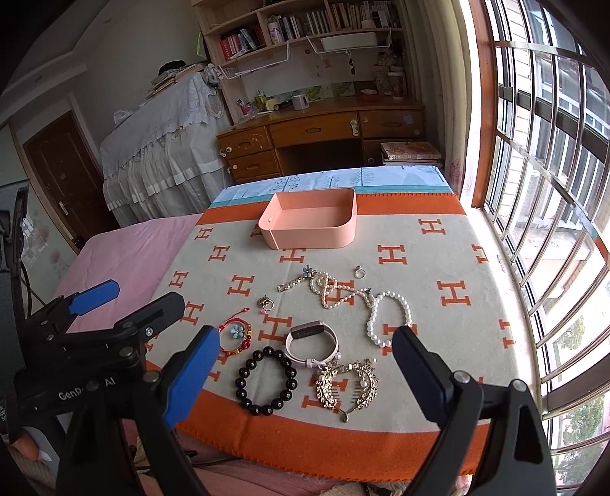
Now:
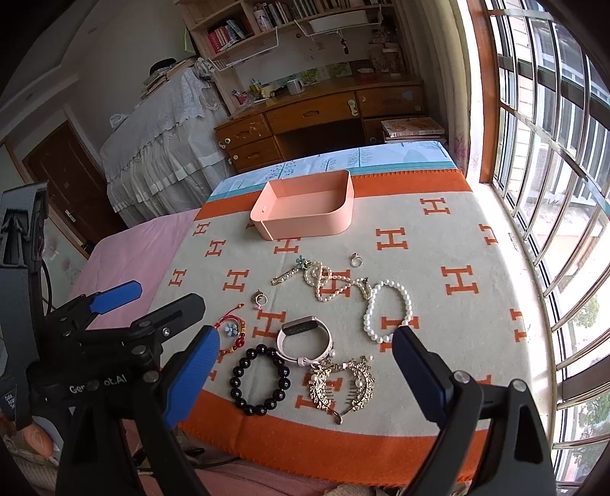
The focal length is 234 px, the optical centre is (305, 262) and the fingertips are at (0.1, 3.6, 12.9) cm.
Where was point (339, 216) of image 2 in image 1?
[344, 231]
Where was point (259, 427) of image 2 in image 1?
[265, 426]
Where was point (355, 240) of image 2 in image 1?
[358, 253]
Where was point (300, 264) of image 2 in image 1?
[307, 273]
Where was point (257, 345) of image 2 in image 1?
[263, 347]
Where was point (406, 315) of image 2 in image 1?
[405, 322]
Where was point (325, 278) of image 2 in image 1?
[330, 287]
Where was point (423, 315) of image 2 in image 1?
[421, 323]
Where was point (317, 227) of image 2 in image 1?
[323, 239]
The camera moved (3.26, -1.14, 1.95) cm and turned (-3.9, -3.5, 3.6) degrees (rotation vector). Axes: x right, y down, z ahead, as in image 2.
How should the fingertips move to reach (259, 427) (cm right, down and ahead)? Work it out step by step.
Same point in image 1: (265, 426)
Lens distortion: too large to triangulate
Depth: about 22.5 cm
Right of the camera: about -5.6 cm
Down from the camera: about 19.7 cm
Offset = (right, down, depth) - fingertips = (-5.6, 19.7, 22.5) - (0.1, 3.6, 12.9) = (-5.7, 16.1, 9.6) cm
Would the fingertips close on that exact spot? no
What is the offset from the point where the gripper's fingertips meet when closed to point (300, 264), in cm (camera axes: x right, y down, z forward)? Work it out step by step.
Same point in image 1: (307, 273)
Lens distortion: small
Corrected for the turn = (307, 273) rotated by (3.9, 3.5, -3.6) degrees = (321, 256)
Parallax in x = 321 - 300 = 21 px
Pixels from centre = 321 - 305 = 16 px
Depth = (focal length * move right - pixels from centre * move ahead) / parallax = (234 * 3.26 - 16 * 1.95) / 21 = (762.84 - 31.2) / 21 = 731.64 / 21 = 34.8 cm
Right of the camera = (x - centre x) * depth / focal length = (300 - 305) * 34.8 / 234 = -0.7 cm
Down from the camera = (y - centre y) * depth / focal length = (264 - 262) * 34.8 / 234 = 0.3 cm
Offset = (right, down, depth) - fingertips = (-0.7, 0.3, 34.8) - (0.1, 3.6, 12.9) = (-0.8, -3.3, 21.9) cm
Would the fingertips close on that exact spot? no
